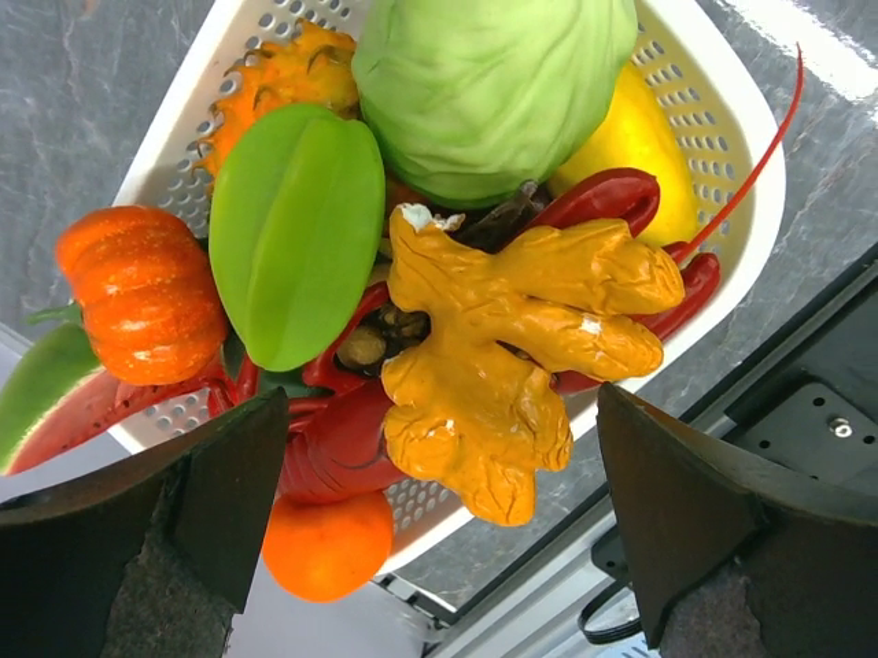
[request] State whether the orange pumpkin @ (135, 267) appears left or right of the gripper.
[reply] left
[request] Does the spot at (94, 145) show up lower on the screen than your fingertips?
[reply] no
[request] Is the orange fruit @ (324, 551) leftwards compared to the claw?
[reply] yes
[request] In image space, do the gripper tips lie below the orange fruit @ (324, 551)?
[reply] no
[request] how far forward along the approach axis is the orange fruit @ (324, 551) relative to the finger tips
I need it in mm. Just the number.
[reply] 8
